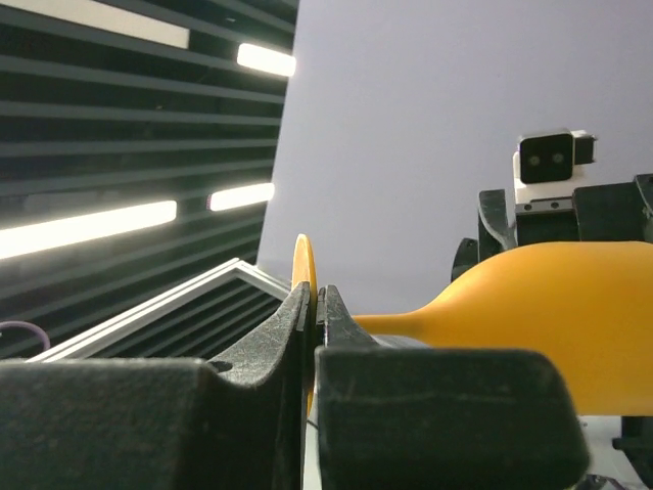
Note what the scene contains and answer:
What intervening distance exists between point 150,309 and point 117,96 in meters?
1.637

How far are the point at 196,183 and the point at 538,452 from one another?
9.020 ft

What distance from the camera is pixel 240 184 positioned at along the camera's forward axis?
9.602ft

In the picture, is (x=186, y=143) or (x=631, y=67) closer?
(x=631, y=67)

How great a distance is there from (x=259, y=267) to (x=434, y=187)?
1.642 ft

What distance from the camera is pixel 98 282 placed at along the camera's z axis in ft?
7.470

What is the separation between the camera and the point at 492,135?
672 millimetres

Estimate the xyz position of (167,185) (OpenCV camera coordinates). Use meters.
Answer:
(-0.967, -0.360, 2.446)

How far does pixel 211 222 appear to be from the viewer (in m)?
2.790

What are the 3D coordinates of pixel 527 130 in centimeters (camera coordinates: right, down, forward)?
(32.8, -18.6, 64.3)

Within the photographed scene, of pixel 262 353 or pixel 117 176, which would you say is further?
pixel 117 176

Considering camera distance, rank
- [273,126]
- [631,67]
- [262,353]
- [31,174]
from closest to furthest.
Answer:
[262,353]
[631,67]
[31,174]
[273,126]

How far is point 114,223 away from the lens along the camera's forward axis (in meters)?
1.985

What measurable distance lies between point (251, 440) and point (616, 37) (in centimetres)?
73.3

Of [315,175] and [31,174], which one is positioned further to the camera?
[31,174]

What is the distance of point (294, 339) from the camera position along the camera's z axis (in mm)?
92

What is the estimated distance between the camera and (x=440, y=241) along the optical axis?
2.540 feet

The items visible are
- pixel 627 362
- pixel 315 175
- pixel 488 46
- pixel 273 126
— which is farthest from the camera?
pixel 273 126

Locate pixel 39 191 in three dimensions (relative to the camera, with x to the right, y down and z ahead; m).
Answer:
(-1.360, -0.252, 1.906)

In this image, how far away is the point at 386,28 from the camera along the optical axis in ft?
2.314

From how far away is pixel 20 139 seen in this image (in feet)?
5.803

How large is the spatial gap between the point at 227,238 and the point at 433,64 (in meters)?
2.473

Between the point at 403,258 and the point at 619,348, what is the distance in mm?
674
